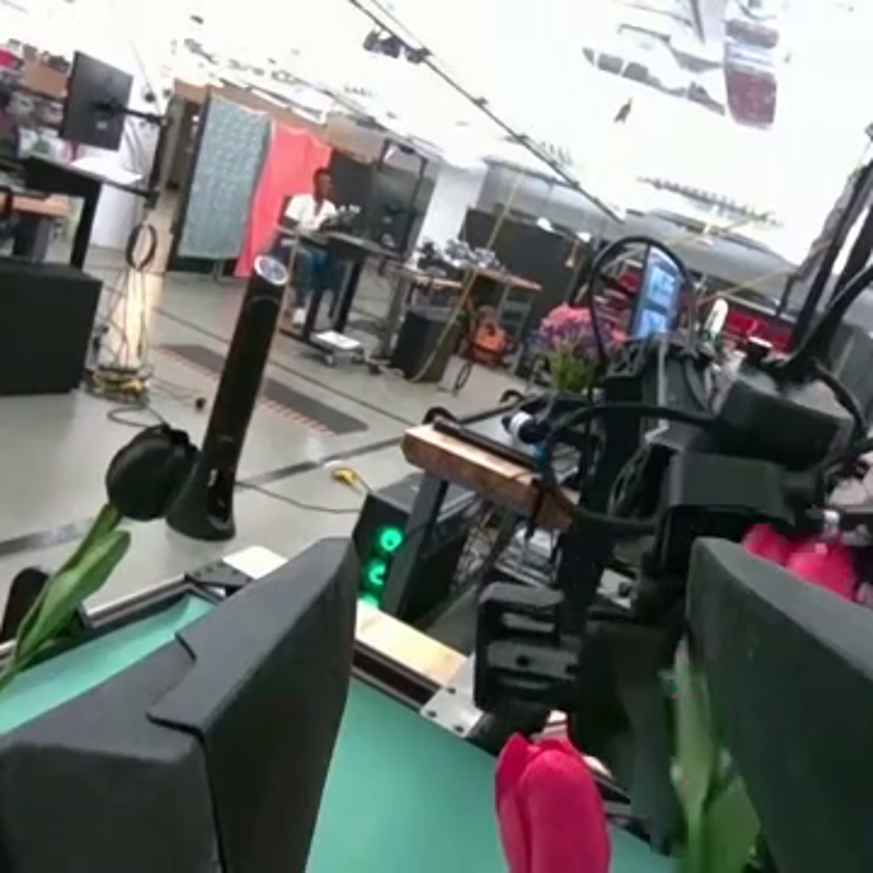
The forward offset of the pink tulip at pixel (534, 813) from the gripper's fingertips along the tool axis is 0.07 m.
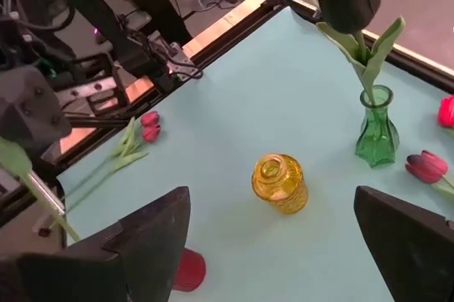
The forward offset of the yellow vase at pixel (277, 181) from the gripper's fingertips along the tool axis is 0.22 m.
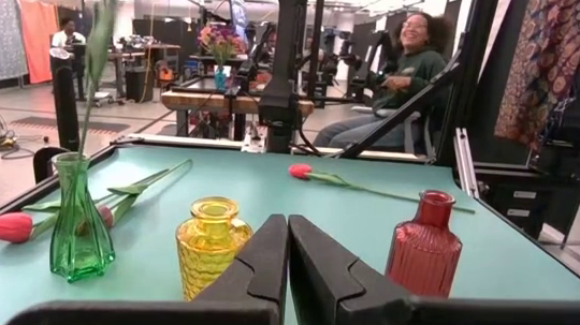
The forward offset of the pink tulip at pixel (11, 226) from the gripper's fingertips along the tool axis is 0.27 m.
